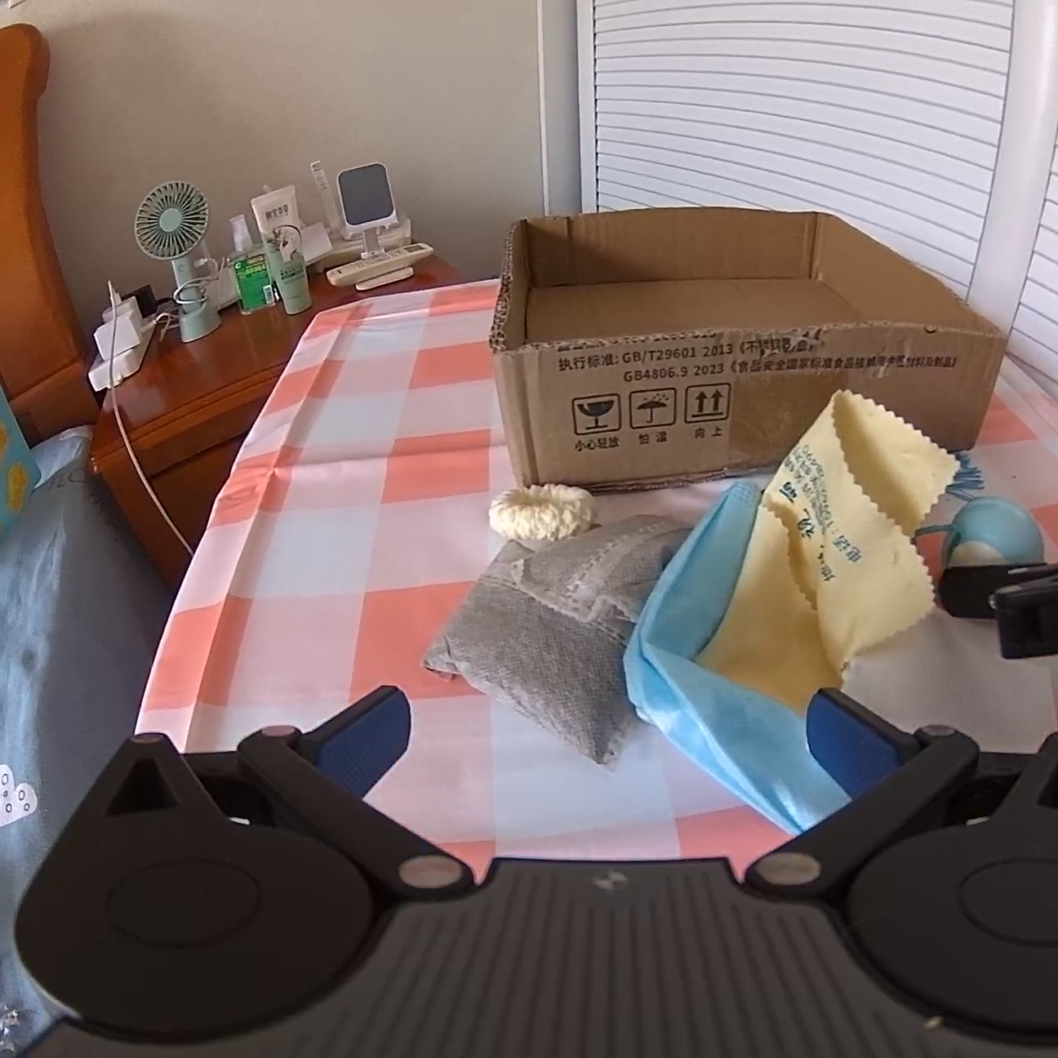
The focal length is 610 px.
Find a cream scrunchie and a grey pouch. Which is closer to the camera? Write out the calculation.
Cream scrunchie: pixel (541, 513), depth ≈ 24.8 cm
Grey pouch: pixel (552, 646), depth ≈ 20.1 cm
Comparison: 20.1 < 24.8
Closer to the camera: grey pouch
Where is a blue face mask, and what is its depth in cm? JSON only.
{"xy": [699, 719], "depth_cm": 15.4}
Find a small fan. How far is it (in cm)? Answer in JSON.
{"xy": [178, 245], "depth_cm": 53.4}
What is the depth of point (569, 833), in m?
0.174
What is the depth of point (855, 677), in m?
0.198
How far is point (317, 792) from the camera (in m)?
0.072
